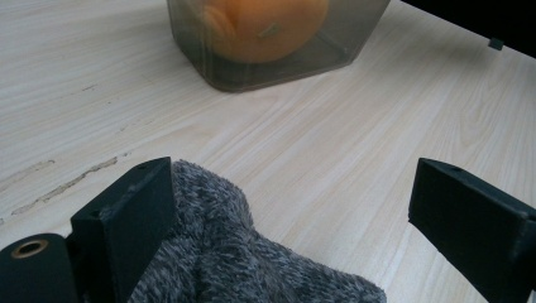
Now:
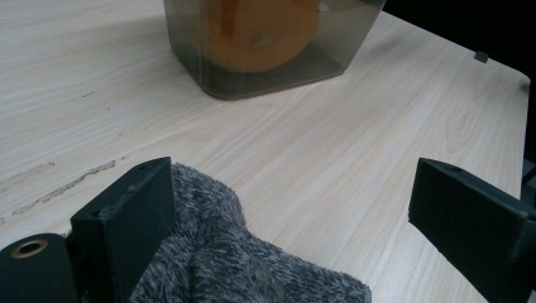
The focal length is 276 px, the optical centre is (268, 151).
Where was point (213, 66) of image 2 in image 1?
[217, 57]
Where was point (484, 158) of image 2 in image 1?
[501, 151]
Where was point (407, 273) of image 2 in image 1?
[422, 273]
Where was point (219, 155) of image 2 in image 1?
[224, 151]
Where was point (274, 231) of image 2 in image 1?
[283, 230]
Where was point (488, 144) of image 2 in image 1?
[504, 136]
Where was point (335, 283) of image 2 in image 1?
[348, 286]
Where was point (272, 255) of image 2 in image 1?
[281, 257]
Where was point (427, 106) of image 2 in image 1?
[440, 97]
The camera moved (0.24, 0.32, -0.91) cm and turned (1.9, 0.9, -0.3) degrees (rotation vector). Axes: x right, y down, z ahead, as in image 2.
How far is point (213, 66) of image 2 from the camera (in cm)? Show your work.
Same point in image 1: (217, 57)
Lens distortion: small
Corrected for the turn = (217, 57) rotated by (-1.9, -0.9, 0.3) degrees = (214, 67)
Shift in x = 214 - 213 = 1 px, too small to triangulate
Depth by eye ≈ 23.9 cm
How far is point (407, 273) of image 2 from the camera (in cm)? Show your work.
Same point in image 1: (422, 273)
Lens distortion: small
Corrected for the turn = (422, 273) rotated by (-1.9, -0.9, 0.3) degrees = (418, 284)
Shift in x = 418 - 407 = 11 px
Pixels from centre = 418 - 268 = 150 px
Depth = (focal length × move right - pixels from centre × move ahead) / shift = (276 × 0.24 - 150 × (-0.91)) / 11 = (66.24 - (-136.5)) / 11 = 202.74 / 11 = 18.4 cm
